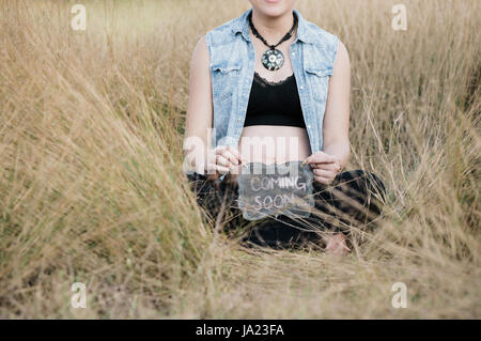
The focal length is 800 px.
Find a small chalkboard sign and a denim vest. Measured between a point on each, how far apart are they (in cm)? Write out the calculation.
Small chalkboard sign: at (275, 190), depth: about 206.4 cm
Denim vest: at (243, 71), depth: about 219.9 cm
Offset in the image plane: about 33.4 cm
Depth offset = 219.9 - 206.4 = 13.5 cm
Distance = sqrt(offset in the image plane^2 + depth offset^2) = sqrt(33.4^2 + 13.5^2) = 36.0 cm
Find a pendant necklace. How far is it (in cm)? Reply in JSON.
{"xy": [273, 51], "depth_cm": 220.5}
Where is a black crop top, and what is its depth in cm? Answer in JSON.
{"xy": [274, 103], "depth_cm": 217.5}
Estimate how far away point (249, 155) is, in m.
2.17
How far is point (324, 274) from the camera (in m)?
1.90
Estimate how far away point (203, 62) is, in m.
2.23
